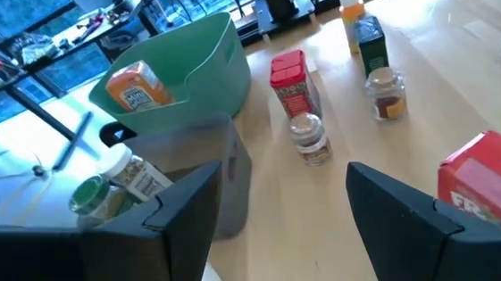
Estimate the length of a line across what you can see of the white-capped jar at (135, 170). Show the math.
Real span ≈ 3.8 cm
Opposite edges: (124, 186), (143, 161)
Span in the image = √((143 − 124)² + (186 − 161)²) = 31 px
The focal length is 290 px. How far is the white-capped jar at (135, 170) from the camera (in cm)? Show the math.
Depth = focal length × real span / span in the image = 290 × 3.8 / 31 = 35.5 cm
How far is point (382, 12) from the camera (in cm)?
52.3
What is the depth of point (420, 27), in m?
0.45
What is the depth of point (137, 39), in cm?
274.5
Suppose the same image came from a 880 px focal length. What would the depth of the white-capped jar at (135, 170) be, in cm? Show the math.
Depth = focal length × real span / span in the image = 880 × 3.8 / 31 = 107.9 cm
